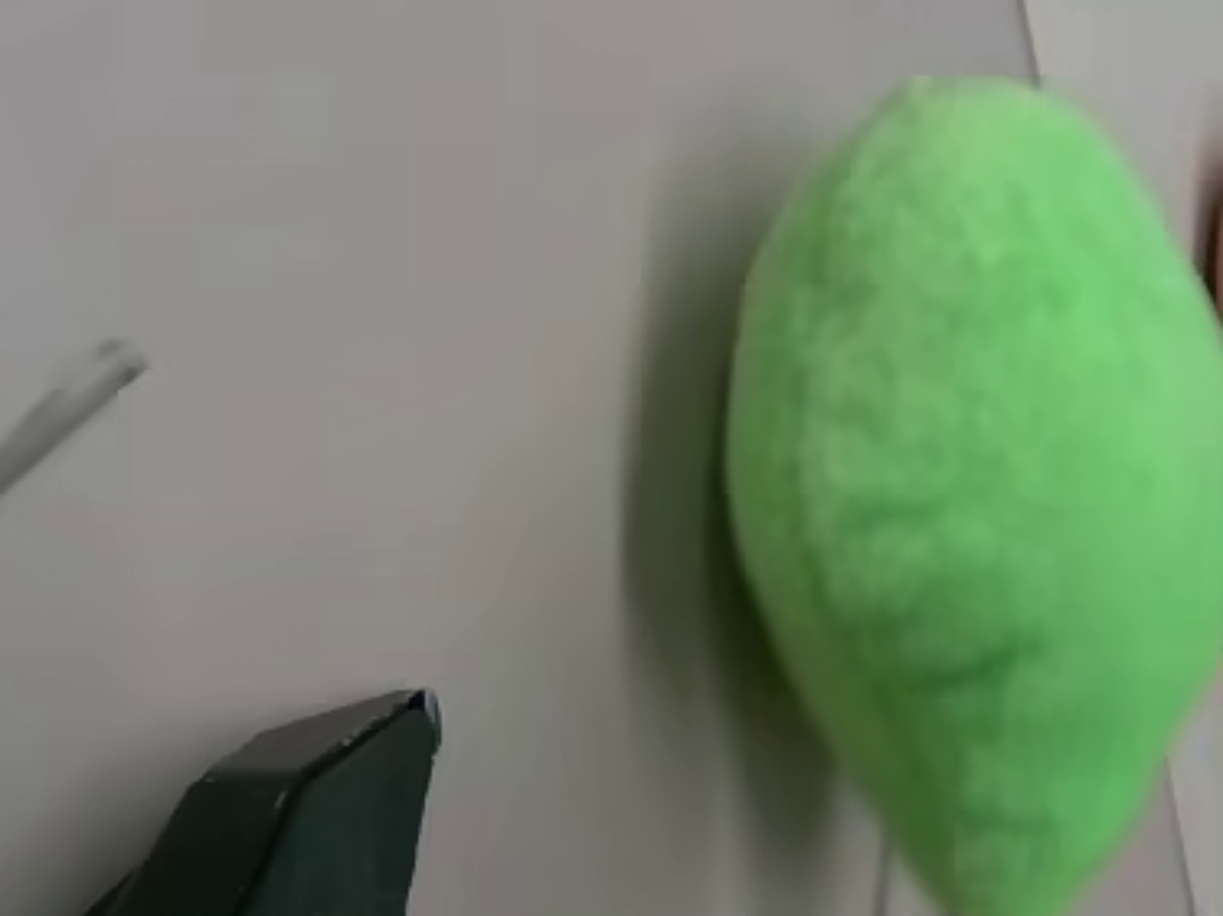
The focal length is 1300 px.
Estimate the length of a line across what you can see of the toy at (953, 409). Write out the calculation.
Actual size ≈ 7.2 cm
Opposite edges: (817, 165), (1157, 773)
Apparent size = √((1157 − 817)² + (773 − 165)²) = 697 px
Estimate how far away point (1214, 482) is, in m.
0.134
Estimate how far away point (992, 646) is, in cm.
12.4
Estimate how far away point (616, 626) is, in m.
0.137
